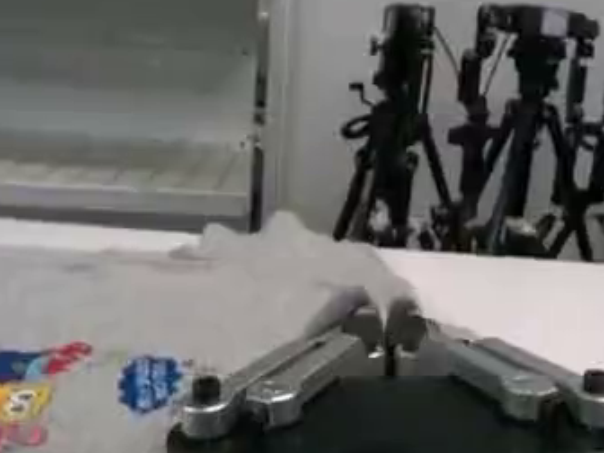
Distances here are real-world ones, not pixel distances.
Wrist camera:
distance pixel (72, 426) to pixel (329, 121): 1.27 m.
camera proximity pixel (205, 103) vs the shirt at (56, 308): The shirt at (56, 308).
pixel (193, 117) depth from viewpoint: 1.34 m.
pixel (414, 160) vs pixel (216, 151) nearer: Pixel (414, 160).
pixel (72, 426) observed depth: 0.32 m.
